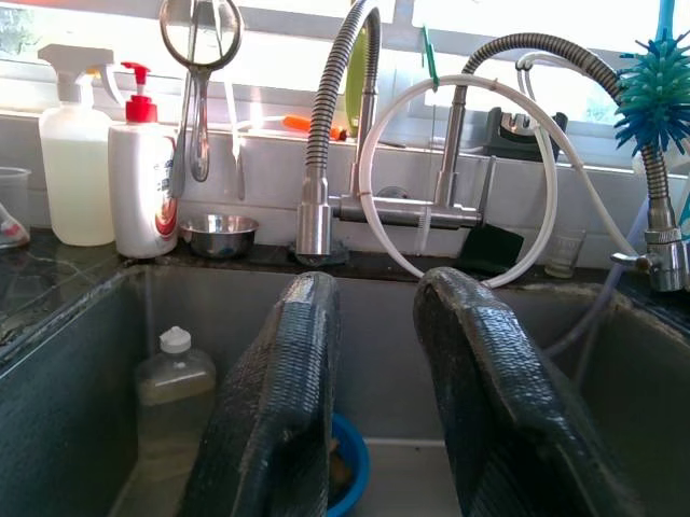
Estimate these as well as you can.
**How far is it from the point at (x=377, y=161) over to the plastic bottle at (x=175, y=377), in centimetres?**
Close to 32.2 centimetres.

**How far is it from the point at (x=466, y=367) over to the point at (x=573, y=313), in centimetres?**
Close to 48.9 centimetres.

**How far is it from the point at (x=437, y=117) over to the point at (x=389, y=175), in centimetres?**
Close to 11.4 centimetres.

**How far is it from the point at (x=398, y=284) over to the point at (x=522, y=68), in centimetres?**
Close to 26.3 centimetres.

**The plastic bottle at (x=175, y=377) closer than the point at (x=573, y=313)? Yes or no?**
yes

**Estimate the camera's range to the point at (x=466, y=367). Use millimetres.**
Looks like 70 millimetres.

